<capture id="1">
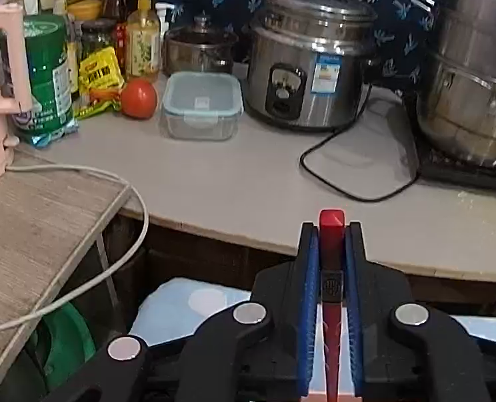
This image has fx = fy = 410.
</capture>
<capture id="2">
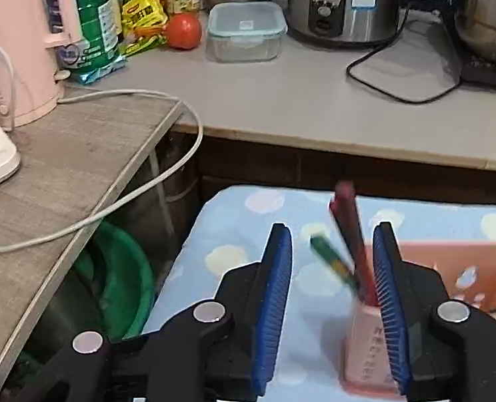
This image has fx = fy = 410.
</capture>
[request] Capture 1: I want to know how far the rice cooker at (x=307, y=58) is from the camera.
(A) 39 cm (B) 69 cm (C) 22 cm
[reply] (B)
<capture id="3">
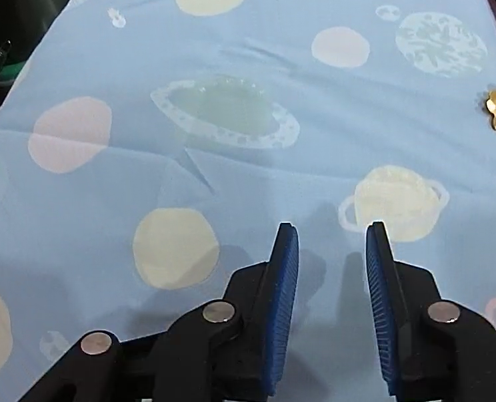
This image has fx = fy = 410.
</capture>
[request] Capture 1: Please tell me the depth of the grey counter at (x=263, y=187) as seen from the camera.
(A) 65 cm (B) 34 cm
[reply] (A)
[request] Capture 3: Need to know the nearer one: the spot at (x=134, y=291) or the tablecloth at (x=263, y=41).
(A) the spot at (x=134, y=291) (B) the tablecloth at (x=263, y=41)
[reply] (A)
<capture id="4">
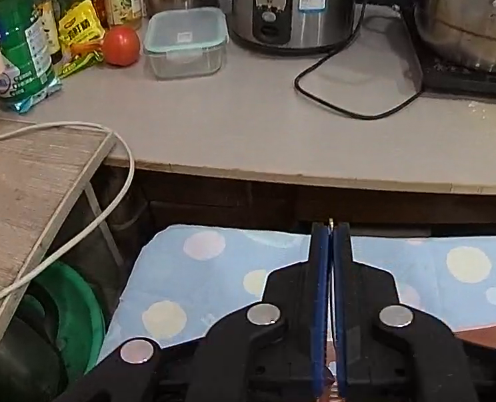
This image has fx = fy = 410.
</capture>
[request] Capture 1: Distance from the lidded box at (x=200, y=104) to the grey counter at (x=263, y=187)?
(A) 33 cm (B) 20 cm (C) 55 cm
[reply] (B)
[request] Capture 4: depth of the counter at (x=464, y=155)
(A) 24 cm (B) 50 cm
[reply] (B)
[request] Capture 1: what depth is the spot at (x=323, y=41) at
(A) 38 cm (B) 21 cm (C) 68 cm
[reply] (C)
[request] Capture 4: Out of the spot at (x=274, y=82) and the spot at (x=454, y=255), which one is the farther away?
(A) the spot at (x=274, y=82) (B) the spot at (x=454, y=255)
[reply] (A)
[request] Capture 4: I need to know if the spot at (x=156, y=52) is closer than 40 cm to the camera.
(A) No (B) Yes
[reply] (A)
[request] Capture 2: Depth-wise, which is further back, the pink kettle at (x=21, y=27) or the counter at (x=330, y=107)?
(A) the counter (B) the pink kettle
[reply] (A)
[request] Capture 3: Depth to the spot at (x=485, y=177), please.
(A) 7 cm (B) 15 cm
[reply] (B)
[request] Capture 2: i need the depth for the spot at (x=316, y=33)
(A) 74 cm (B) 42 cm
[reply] (A)
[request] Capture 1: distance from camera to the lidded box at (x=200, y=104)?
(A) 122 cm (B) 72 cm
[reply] (B)
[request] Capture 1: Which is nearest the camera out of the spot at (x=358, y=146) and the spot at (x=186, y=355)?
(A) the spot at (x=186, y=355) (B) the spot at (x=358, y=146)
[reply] (A)
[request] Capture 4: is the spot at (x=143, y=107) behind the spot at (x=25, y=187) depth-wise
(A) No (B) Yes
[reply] (B)
